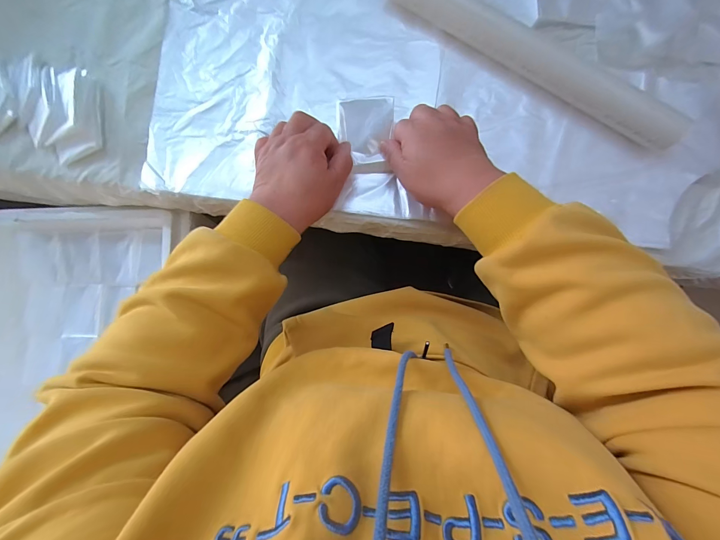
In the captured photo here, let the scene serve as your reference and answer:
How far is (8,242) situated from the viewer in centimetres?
48.2

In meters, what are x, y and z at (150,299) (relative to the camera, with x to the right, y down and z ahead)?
(-0.172, 0.024, 0.262)

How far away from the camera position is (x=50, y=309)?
52.4 cm

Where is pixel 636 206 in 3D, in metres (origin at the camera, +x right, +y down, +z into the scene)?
(0.296, -0.068, 0.339)

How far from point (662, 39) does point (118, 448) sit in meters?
0.615

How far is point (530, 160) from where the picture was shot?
355 millimetres

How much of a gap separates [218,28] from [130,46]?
0.387 feet

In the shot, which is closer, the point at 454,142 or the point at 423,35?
the point at 454,142

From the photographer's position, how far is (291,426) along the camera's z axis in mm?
206

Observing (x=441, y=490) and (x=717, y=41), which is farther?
(x=717, y=41)

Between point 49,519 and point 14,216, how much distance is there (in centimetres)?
50.8

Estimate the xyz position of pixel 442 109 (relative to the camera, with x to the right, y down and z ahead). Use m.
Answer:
(0.087, -0.169, 0.333)

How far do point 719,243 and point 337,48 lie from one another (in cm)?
47.2

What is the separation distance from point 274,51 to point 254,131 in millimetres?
100

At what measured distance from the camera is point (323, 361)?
283 mm

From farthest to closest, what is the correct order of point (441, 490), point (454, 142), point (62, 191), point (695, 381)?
point (62, 191) > point (454, 142) > point (695, 381) > point (441, 490)

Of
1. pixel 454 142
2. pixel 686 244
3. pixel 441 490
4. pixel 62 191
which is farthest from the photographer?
pixel 62 191

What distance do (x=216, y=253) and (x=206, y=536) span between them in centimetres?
19.0

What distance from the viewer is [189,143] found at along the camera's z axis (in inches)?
15.24

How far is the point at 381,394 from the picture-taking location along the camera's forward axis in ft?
0.750

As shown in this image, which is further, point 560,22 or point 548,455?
point 560,22

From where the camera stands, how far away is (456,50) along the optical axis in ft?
1.210

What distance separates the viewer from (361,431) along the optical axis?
19.3cm
